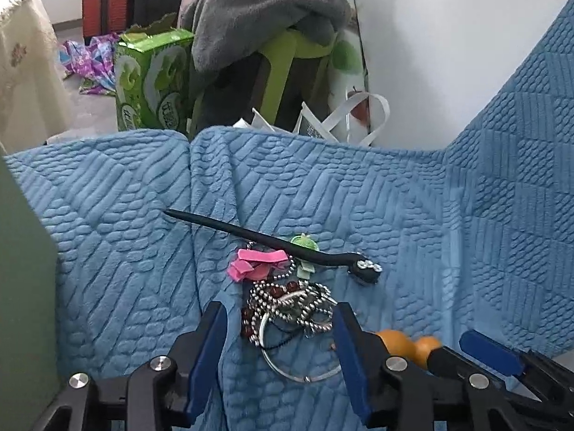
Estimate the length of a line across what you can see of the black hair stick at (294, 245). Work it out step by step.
True span ≈ 15.0 cm
Endpoints: (199, 214), (380, 273)
Apparent span = sqrt((380 - 199)^2 + (273 - 214)^2) = 190 px
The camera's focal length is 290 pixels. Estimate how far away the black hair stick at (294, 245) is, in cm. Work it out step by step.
Depth = focal length * true span / apparent span = 290 * 15.0 / 190 = 22.9 cm
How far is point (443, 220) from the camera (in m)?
0.32
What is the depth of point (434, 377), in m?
0.07
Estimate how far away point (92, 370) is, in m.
0.14
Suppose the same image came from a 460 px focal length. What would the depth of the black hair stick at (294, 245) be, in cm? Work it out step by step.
Depth = focal length * true span / apparent span = 460 * 15.0 / 190 = 36.3 cm
